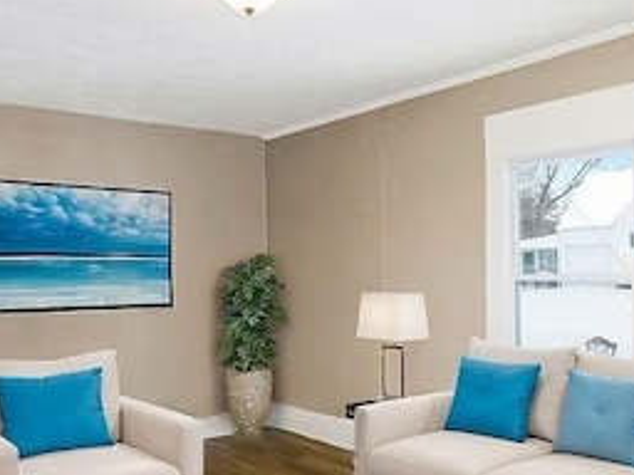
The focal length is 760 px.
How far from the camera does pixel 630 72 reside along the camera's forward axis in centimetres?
381

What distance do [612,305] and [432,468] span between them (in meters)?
1.43

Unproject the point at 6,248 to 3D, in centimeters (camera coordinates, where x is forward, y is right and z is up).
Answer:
(502, -206, -8)

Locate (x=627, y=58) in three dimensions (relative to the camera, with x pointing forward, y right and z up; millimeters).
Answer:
(3815, 1543, 885)

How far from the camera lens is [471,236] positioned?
4.61m

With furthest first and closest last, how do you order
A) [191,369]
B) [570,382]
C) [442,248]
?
1. [191,369]
2. [442,248]
3. [570,382]

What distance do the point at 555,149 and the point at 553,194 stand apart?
0.96ft

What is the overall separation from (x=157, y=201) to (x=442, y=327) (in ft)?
7.83

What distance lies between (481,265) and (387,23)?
5.28 feet

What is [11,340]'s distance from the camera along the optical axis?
5.01 metres

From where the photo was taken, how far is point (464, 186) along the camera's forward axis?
4670mm

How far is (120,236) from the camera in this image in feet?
18.3

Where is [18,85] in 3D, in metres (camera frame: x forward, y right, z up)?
(4.68, -1.82, 0.92)

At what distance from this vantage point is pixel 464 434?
371 centimetres

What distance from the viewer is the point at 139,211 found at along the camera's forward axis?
567 cm

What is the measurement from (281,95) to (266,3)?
1.99 metres

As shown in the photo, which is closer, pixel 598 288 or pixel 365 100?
pixel 598 288

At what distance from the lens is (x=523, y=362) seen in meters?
3.76

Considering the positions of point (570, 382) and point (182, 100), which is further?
point (182, 100)

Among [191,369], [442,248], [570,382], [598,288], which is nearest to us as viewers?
[570,382]

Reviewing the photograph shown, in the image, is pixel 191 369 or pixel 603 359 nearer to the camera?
pixel 603 359

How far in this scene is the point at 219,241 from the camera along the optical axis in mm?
6123

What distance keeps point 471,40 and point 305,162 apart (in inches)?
87.6
